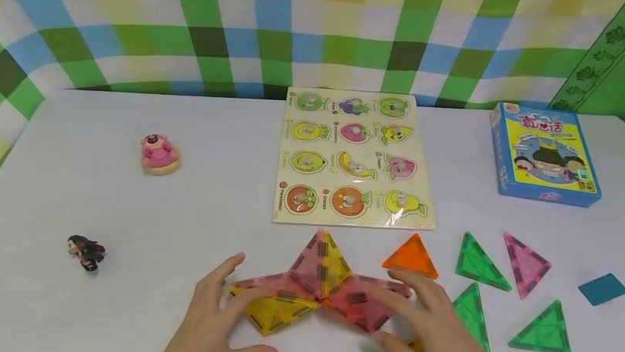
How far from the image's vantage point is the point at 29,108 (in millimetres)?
600

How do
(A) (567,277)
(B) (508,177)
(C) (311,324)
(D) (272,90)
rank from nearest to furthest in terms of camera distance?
(C) (311,324) < (A) (567,277) < (B) (508,177) < (D) (272,90)

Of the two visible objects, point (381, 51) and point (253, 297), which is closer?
point (253, 297)

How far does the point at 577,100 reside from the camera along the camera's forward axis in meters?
0.649

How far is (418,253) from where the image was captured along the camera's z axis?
46.0cm

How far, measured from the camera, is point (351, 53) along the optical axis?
59.3 centimetres

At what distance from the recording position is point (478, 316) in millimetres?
408

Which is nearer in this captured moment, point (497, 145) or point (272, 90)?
point (497, 145)

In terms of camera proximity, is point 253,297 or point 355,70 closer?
point 253,297

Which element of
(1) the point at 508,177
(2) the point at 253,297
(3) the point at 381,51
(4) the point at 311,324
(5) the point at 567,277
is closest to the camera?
(2) the point at 253,297

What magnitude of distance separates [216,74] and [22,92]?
28.8 cm

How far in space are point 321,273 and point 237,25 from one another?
0.434m

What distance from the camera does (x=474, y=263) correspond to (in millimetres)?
455

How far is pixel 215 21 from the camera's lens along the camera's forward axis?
22.73 inches

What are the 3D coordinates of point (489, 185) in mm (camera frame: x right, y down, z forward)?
(264, 16, 533)

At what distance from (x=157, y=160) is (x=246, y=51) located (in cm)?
24.9

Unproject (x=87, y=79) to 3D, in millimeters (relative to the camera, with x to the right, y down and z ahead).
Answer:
(-372, -176, 642)

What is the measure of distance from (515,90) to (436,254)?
38.2 cm

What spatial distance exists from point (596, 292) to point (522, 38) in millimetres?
411

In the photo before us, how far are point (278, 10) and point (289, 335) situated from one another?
1.614 ft

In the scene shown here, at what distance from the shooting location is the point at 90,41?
23.50 inches

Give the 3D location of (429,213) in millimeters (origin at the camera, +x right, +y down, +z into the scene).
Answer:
(164, 58, 499)

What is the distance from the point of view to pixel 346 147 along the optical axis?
572mm
